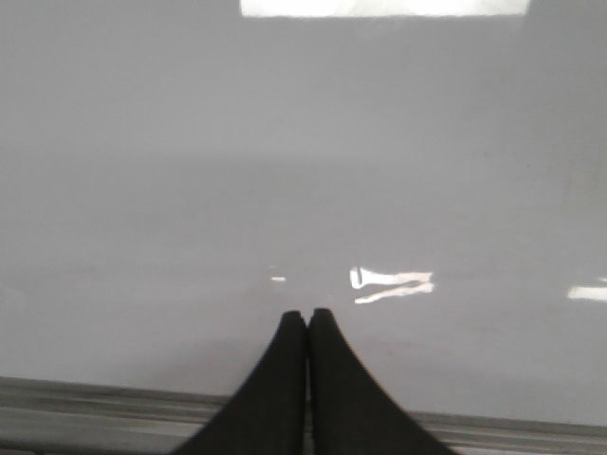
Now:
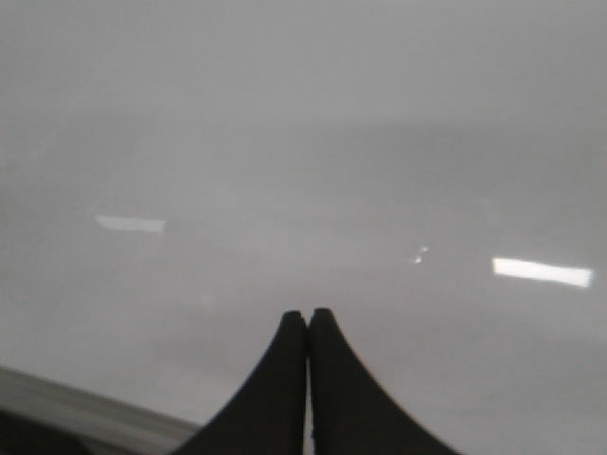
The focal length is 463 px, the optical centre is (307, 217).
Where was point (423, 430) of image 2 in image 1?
on the gripper
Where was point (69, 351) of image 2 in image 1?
out of view
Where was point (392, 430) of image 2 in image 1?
on the gripper
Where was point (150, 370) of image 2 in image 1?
out of view
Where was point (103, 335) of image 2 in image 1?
out of view
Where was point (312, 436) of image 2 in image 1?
on the gripper
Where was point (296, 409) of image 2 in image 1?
on the gripper
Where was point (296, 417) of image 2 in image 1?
on the gripper
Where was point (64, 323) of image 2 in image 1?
out of view
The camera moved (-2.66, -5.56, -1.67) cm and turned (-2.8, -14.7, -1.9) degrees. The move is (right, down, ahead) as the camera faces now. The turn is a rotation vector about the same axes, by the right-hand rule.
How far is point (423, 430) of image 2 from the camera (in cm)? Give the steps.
In image 1: it moves with the camera, so can't triangulate
Estimated depth ~ 6.7 cm
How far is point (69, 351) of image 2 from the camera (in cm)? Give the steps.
In image 1: out of view, so can't triangulate
Estimated depth ~ 22.5 cm
